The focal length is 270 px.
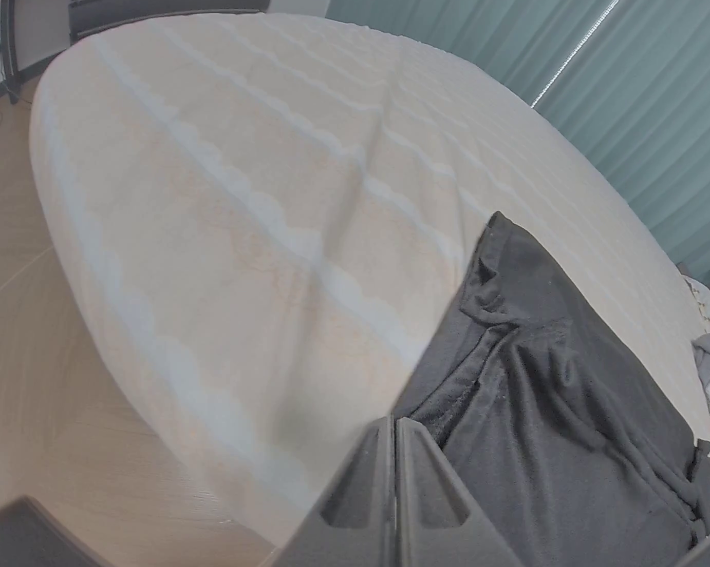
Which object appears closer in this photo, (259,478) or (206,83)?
(259,478)

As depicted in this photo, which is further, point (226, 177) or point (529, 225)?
point (529, 225)

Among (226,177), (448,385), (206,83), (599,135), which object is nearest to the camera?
(448,385)

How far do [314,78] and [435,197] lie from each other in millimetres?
184

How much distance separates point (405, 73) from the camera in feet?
1.143

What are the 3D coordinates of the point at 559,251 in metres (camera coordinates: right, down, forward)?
(0.208, -0.035, 0.224)

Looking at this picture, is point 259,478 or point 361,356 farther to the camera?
point 361,356

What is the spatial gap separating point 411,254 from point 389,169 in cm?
7.7

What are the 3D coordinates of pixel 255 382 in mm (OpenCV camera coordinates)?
(-37, 35, 92)

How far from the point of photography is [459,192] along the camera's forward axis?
20.4 cm

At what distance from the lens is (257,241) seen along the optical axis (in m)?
0.120

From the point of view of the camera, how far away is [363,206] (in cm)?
15.6

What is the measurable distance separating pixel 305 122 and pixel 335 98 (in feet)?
0.215

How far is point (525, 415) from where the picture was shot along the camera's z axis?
0.108m

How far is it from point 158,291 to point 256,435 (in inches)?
2.66

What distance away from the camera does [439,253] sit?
0.158m

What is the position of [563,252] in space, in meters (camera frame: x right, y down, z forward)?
(0.215, -0.034, 0.226)

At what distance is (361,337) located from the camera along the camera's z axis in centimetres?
11.2

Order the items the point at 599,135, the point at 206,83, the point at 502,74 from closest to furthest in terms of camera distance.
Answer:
the point at 206,83
the point at 599,135
the point at 502,74

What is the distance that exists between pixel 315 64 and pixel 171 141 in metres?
0.214

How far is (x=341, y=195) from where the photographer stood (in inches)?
6.00

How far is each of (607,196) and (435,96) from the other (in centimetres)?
66.1

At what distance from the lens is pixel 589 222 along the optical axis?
31.5cm
